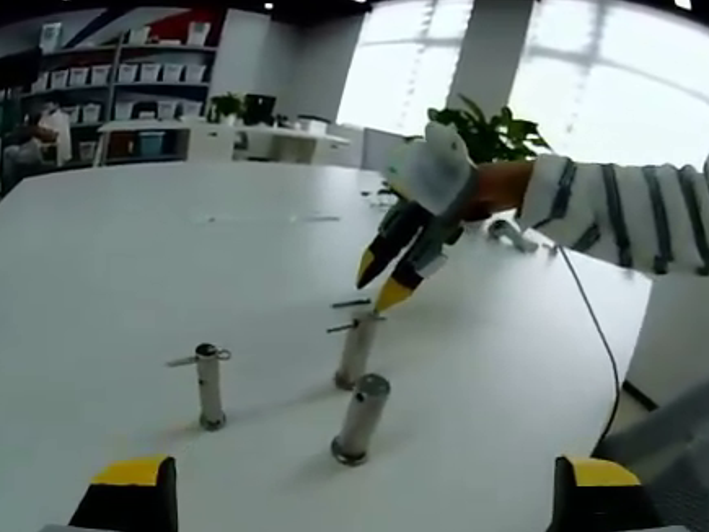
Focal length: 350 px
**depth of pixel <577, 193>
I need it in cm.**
Looks like 27 cm.

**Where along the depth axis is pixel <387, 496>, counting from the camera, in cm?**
Pixel <387, 496> sits about 18 cm away.

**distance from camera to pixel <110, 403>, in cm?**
I'd estimate 18 cm.

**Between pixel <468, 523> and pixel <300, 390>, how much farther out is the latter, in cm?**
It's 8 cm farther away.

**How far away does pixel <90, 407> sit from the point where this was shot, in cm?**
Pixel <90, 407> sits about 17 cm away.

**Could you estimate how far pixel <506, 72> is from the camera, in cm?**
Estimated at 232 cm.

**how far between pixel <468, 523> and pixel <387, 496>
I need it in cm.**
They're about 6 cm apart.

